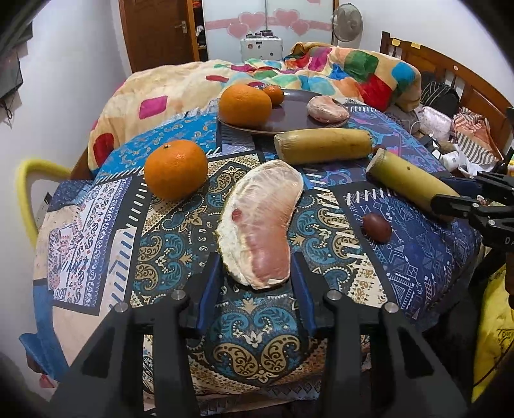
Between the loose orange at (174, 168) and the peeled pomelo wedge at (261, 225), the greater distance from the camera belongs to the loose orange.
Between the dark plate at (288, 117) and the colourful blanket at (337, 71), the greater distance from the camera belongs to the colourful blanket.
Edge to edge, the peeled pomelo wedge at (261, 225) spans 1.8 in.
